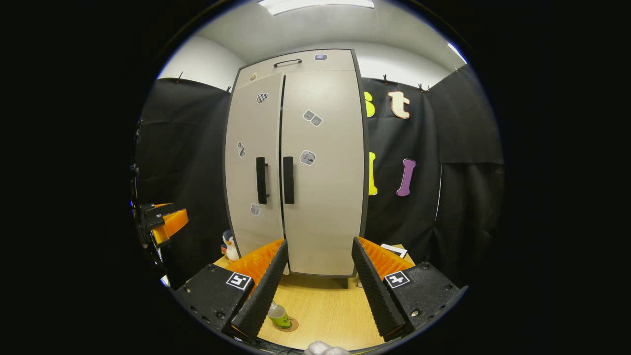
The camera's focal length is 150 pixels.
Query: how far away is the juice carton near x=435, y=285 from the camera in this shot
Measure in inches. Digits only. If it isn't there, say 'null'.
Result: null
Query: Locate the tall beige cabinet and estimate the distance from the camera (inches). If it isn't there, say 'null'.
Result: x=305, y=162, 15.6in
